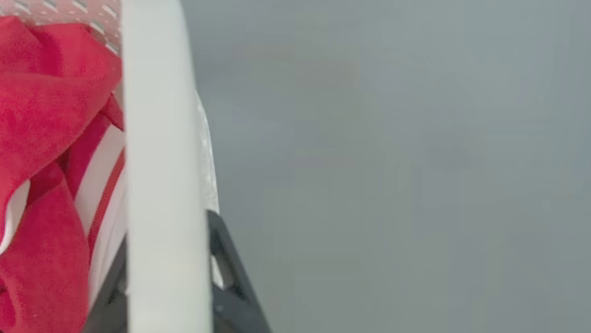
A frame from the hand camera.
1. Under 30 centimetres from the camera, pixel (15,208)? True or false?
True.
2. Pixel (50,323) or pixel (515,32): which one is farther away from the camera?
Pixel (515,32).
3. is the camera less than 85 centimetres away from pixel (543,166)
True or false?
True.
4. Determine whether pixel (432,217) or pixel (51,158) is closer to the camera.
Pixel (51,158).
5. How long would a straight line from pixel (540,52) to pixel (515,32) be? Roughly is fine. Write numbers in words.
Two centimetres.
